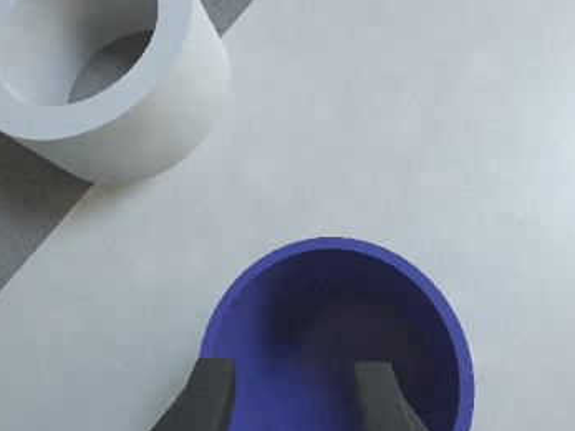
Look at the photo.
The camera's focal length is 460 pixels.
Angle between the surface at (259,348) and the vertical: 2°
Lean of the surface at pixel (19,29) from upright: 0°
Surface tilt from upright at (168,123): 0°
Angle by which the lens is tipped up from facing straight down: 21°
